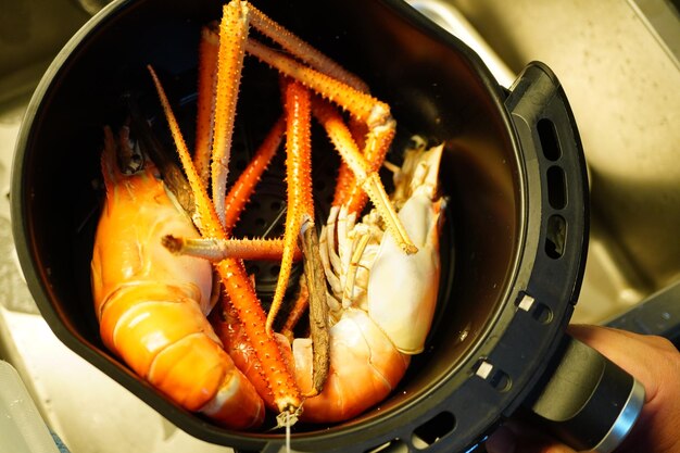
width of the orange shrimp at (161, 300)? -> Maybe 5.6 centimeters.
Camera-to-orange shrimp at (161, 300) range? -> Maybe 43.0 centimeters.
